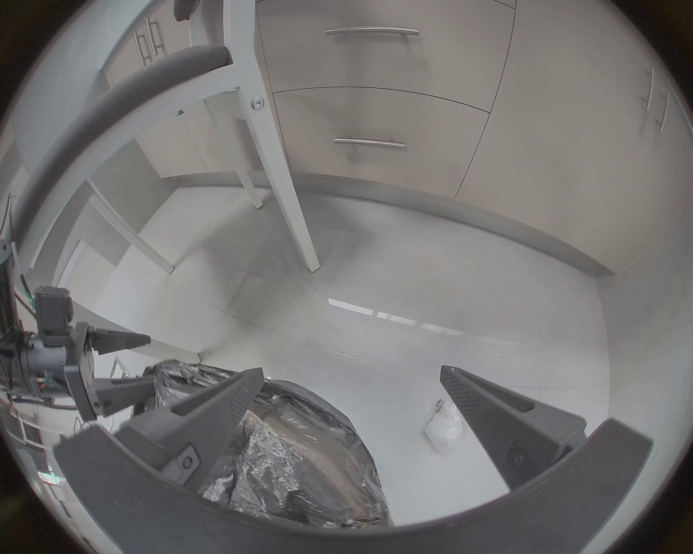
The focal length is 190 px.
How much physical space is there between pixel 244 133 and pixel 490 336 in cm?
81.1

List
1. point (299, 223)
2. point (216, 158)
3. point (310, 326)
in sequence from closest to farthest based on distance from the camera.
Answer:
point (299, 223) < point (310, 326) < point (216, 158)

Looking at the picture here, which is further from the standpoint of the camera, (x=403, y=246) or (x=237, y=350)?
(x=403, y=246)

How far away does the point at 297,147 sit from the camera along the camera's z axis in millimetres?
413

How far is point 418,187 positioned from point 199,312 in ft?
2.13

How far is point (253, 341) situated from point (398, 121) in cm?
55.6

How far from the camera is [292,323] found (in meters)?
0.39

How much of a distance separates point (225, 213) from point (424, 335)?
732mm

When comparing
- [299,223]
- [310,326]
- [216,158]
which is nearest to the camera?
[299,223]

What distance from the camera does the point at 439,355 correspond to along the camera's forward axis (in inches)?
13.76

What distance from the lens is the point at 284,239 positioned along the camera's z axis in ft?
1.66

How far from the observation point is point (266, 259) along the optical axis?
1.560ft

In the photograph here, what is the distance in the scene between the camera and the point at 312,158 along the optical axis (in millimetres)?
433

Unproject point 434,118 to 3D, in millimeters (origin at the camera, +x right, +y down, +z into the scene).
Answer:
(169, -310, 276)

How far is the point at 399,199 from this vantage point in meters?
0.54

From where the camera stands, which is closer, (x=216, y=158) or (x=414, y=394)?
(x=414, y=394)

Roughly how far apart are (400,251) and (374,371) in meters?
0.30

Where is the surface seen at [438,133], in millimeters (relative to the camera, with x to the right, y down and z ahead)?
(184, -292, 300)

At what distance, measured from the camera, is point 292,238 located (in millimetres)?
508

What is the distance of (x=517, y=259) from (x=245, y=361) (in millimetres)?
793

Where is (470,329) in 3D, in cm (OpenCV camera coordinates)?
(27.8, 11.8, 37.1)

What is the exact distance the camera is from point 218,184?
2.200ft

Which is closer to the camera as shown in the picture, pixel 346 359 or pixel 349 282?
pixel 346 359
